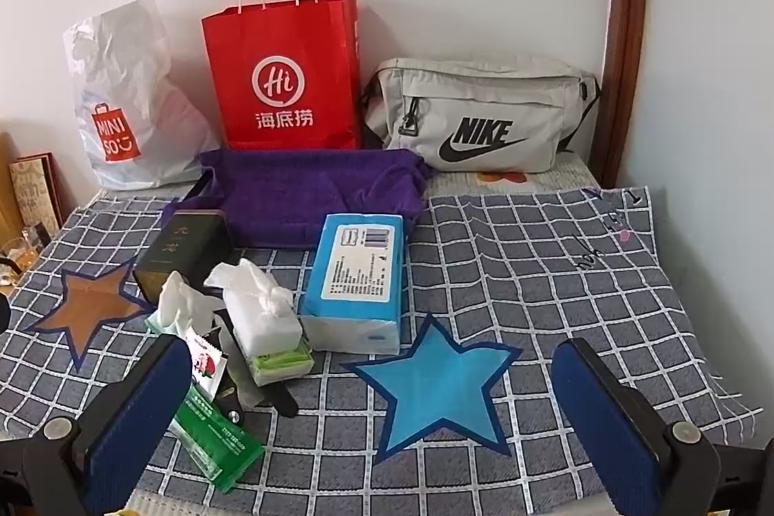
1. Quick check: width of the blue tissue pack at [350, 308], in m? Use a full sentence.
The breadth of the blue tissue pack at [350, 308] is about 0.092 m.
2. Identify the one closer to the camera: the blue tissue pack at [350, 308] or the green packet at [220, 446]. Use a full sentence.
Of the two, the blue tissue pack at [350, 308] and the green packet at [220, 446], the one nearest the camera is the green packet.
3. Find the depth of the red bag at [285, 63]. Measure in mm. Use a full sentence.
The red bag at [285, 63] appears at a camera distance of 616 mm.
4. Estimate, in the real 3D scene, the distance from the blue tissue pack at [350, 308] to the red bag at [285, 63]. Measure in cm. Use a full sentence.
The blue tissue pack at [350, 308] and the red bag at [285, 63] sit about 41.3 cm from each other.
